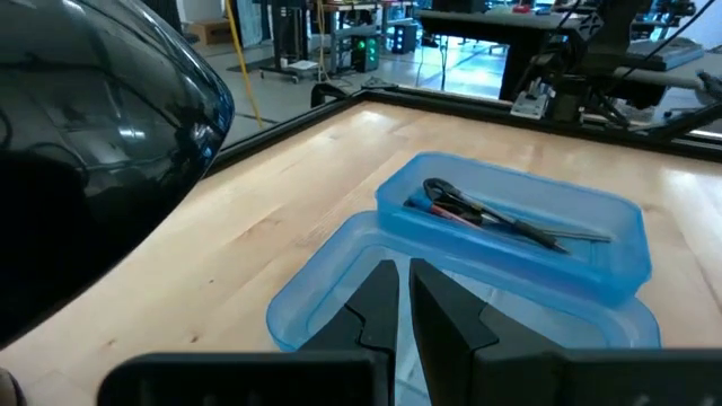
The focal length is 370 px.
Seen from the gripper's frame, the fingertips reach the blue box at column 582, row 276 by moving 14.1 cm right, 7.6 cm down and 12.4 cm forward.
